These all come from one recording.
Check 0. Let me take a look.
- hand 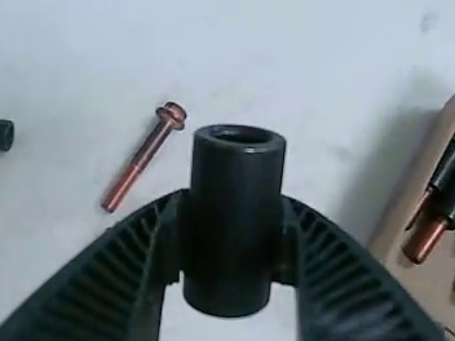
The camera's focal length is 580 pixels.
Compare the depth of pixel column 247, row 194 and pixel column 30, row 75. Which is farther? Pixel column 30, row 75
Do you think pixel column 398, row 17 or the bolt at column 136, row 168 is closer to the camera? The bolt at column 136, row 168
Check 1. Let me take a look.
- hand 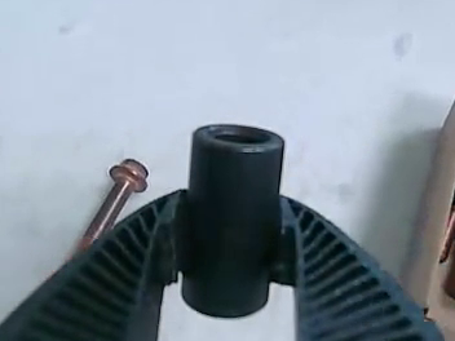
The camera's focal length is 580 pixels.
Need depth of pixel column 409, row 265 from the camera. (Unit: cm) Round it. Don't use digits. Twenty-six centimetres
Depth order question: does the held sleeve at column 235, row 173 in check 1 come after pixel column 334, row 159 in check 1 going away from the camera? No
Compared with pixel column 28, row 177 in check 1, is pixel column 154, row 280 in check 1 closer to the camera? Yes
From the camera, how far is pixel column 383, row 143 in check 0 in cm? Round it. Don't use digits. Thirty-seven centimetres
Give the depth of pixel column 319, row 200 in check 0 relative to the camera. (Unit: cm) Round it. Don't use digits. Thirty-five centimetres
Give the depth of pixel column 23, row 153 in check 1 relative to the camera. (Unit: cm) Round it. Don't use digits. Thirty-one centimetres
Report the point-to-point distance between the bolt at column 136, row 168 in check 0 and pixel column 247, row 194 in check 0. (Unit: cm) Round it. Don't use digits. Twenty-two centimetres
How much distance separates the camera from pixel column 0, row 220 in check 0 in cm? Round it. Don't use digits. Thirty-three centimetres
